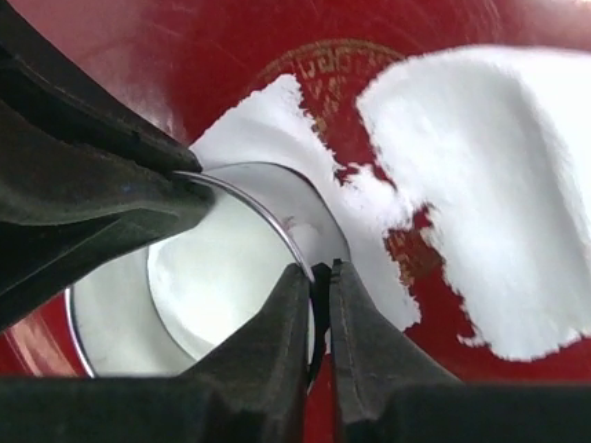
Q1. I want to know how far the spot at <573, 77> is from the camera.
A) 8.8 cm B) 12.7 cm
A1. B)

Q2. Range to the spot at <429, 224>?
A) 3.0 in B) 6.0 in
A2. B)

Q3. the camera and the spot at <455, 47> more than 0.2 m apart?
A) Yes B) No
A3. B)

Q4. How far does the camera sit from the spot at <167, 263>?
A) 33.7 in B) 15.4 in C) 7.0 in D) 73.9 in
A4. C)

